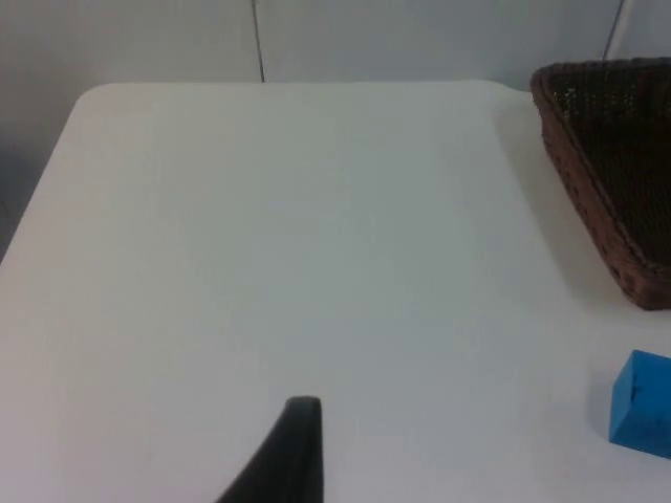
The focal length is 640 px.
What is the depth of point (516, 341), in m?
0.525
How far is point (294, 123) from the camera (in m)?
0.722
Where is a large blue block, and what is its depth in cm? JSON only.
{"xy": [642, 403], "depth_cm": 43.0}
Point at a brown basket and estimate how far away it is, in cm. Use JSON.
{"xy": [613, 168], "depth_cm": 65.6}
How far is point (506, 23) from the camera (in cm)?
71.8
